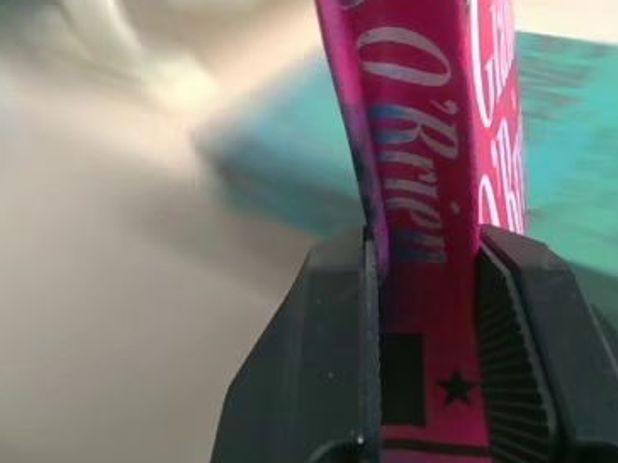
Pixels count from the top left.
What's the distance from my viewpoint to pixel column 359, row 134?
~8.3 centimetres
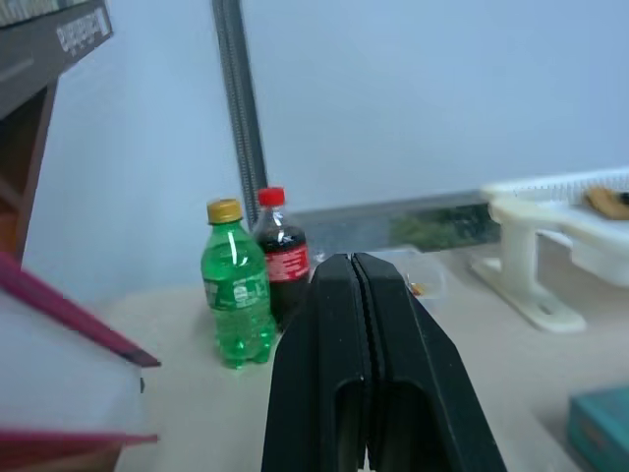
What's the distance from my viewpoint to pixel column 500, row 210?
~45.4 centimetres
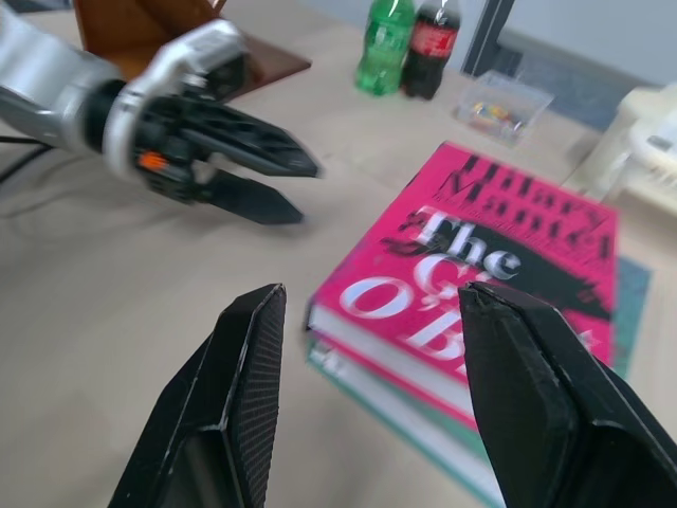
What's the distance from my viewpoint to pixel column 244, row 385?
~6.5 centimetres
